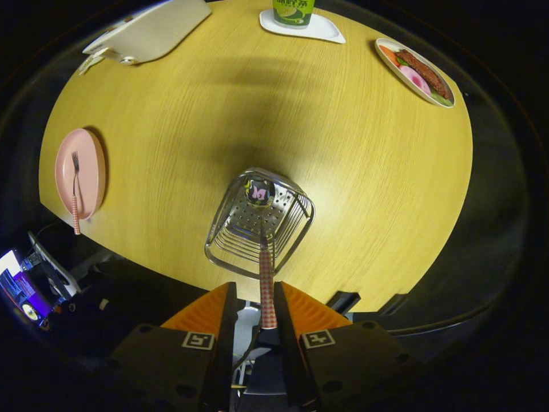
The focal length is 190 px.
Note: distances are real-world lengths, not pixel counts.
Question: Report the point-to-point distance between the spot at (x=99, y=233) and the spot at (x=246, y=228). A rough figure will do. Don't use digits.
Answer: Thirty-four centimetres

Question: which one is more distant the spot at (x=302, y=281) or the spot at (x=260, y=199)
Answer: The spot at (x=302, y=281)

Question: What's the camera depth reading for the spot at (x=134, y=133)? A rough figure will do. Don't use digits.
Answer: Twenty-one centimetres

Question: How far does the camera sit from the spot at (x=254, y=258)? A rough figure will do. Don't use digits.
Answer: Twenty-seven centimetres

